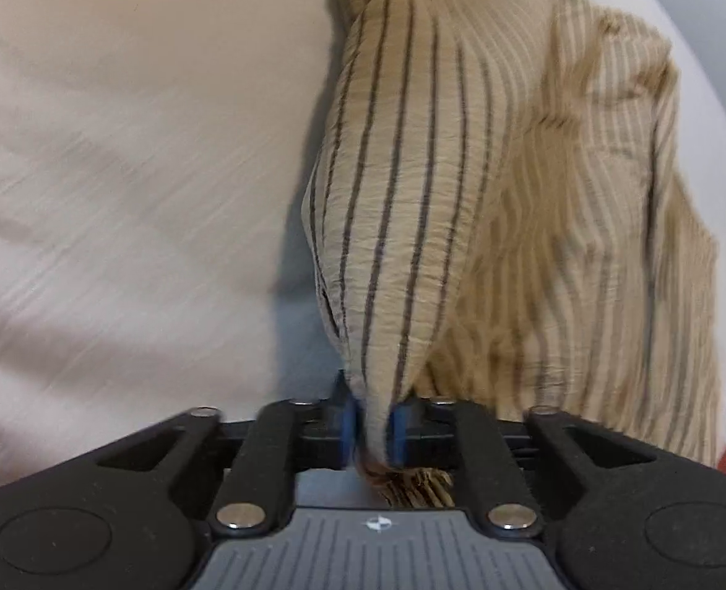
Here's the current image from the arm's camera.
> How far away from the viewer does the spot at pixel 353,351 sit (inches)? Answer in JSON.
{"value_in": 5.0}
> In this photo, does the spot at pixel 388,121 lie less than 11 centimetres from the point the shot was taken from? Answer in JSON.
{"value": false}
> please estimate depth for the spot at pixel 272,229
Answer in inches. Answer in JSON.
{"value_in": 6.3}
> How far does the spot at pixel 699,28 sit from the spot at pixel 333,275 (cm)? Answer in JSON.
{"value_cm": 180.6}
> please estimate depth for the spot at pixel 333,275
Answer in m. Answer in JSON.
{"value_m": 0.135}
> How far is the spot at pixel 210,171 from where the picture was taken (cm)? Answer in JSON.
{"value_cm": 15.1}
